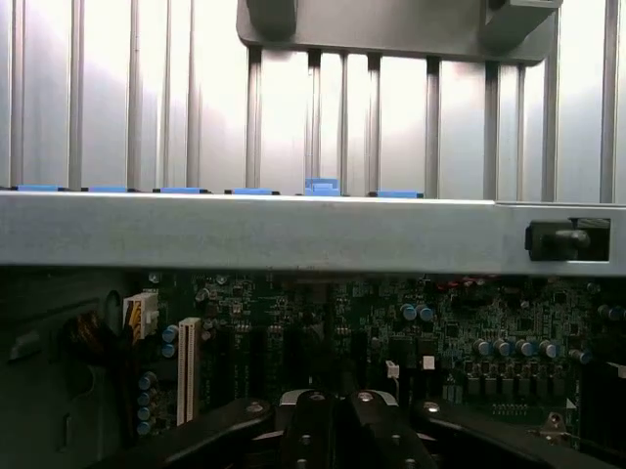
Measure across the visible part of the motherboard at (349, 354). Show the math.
Real span ≈ 27.4 cm
Endpoints: (140, 354), (589, 354)
Span in pixels = 589 - 140 = 449 px
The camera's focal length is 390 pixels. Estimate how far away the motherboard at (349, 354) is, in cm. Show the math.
Depth = focal length × real span / span in pixels = 390 × 27.4 / 449 = 23.8 cm
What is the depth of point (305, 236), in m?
0.087
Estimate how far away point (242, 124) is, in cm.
25.5
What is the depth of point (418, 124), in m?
0.255
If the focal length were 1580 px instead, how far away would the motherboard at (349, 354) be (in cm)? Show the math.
Depth = focal length × real span / span in pixels = 1580 × 27.4 / 449 = 96.4 cm
